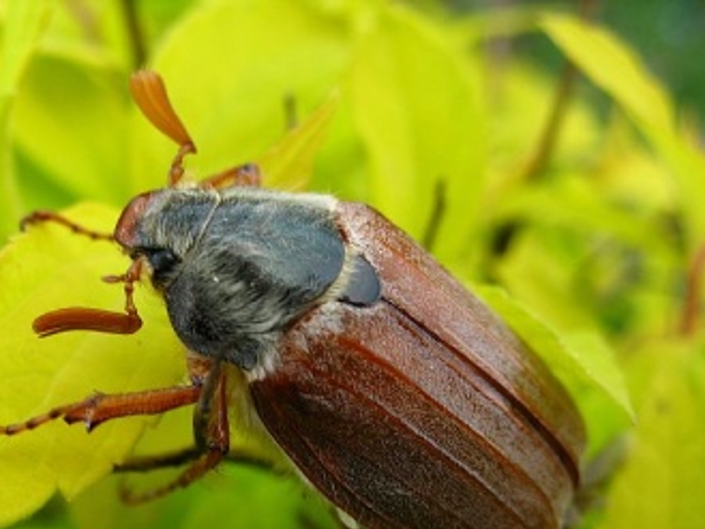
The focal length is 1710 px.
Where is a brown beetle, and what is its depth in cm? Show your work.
Position in the image: (337, 363)
Endpoints: (41, 215), (562, 510)
Span in pixels = √((562 - 41)² + (510 - 215)²) = 599 px
True span ≈ 2.8 cm
Depth = focal length × true span / span in pixels = 1710 × 2.8 / 599 = 8.0 cm
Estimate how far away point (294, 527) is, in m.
0.09
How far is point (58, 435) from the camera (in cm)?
7.3
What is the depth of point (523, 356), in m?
0.08
